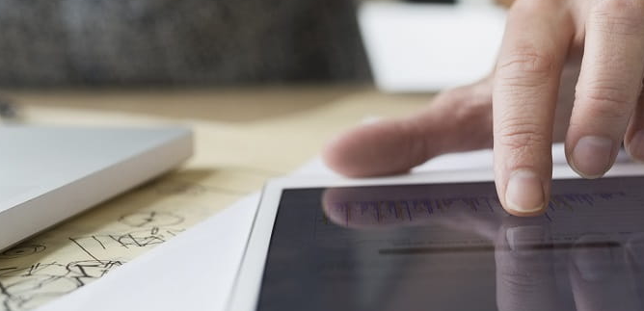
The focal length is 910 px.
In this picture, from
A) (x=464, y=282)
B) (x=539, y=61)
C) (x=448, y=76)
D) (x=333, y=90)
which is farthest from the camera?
(x=448, y=76)

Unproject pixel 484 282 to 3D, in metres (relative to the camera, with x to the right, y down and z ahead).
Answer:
(0.05, 0.04, 0.29)

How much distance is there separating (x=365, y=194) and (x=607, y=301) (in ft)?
0.54

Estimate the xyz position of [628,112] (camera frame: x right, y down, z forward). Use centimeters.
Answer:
(13, -2, 40)

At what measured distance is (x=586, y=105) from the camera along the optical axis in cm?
39

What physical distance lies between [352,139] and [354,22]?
567mm

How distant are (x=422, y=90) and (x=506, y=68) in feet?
1.26

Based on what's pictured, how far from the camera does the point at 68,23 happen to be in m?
0.82

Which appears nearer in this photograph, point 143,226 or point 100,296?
point 100,296

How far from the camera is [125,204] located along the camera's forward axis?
1.49ft

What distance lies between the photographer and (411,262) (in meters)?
0.31

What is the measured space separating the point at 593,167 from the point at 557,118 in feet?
0.38

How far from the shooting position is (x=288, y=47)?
93 cm

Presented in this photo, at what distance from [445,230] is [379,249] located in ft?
0.12

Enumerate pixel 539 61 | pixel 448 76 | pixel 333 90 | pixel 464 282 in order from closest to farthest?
pixel 464 282, pixel 539 61, pixel 333 90, pixel 448 76

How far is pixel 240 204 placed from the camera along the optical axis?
0.44 meters

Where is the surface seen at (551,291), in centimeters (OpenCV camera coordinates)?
(7, 4, 28)

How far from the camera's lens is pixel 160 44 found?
32.8 inches

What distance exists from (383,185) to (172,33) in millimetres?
449

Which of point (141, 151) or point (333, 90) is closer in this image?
point (141, 151)

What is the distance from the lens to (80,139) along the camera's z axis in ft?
1.67

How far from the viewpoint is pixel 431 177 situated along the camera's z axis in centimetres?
45

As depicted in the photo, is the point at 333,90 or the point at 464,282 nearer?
the point at 464,282
